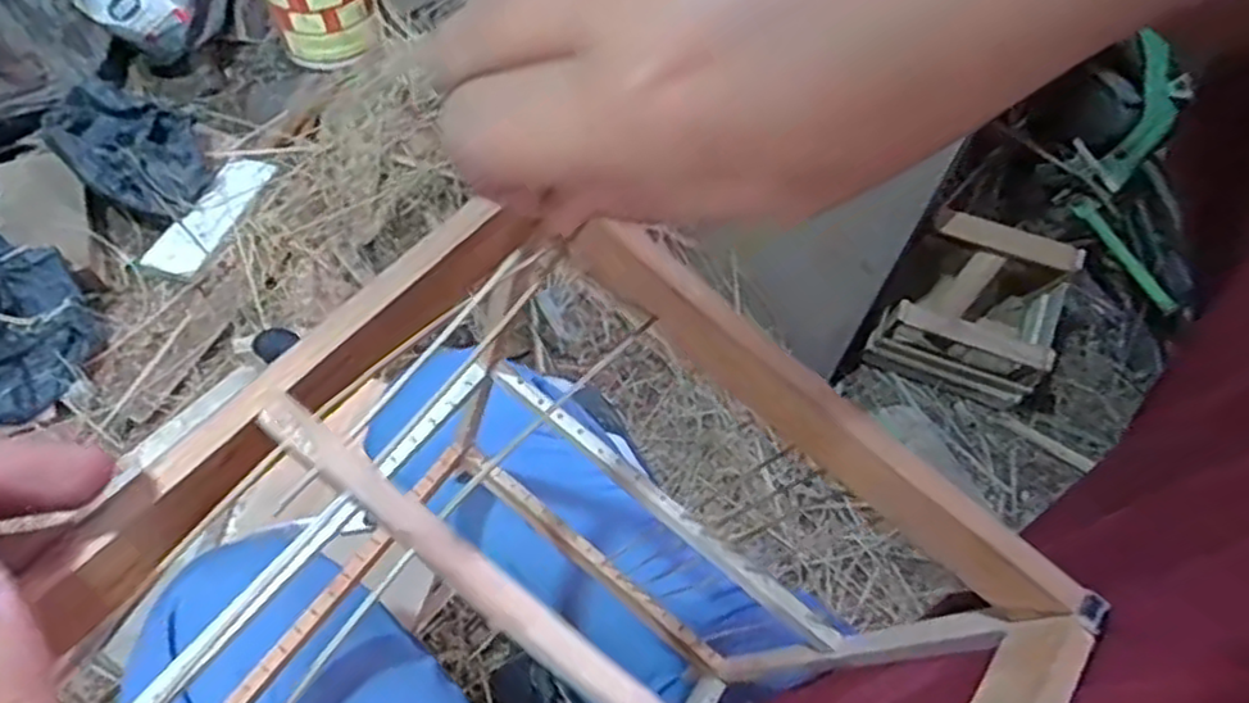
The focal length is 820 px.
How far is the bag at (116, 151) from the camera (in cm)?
119.1
